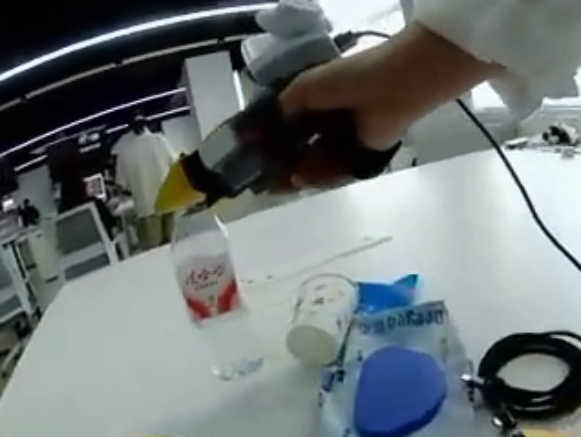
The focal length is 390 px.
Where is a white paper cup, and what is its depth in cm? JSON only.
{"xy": [324, 306], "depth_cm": 37.3}
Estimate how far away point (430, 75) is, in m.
0.20
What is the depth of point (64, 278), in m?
2.25
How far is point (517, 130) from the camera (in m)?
2.53
